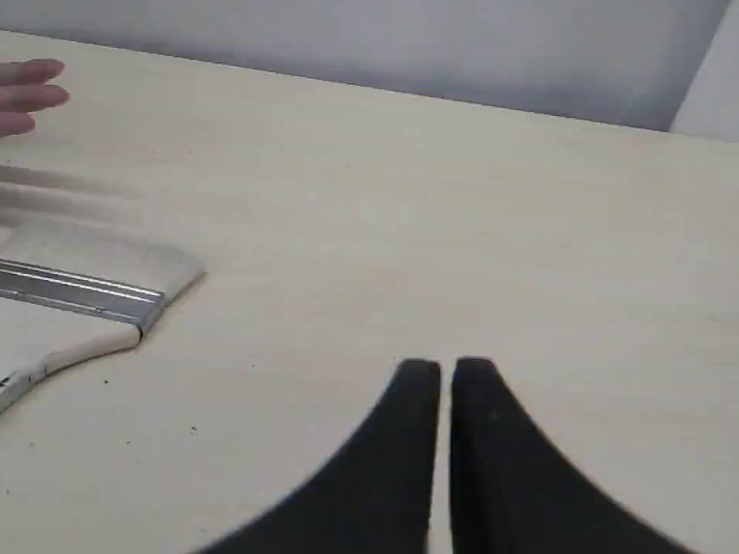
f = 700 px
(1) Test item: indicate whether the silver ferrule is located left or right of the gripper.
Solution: My answer: left.
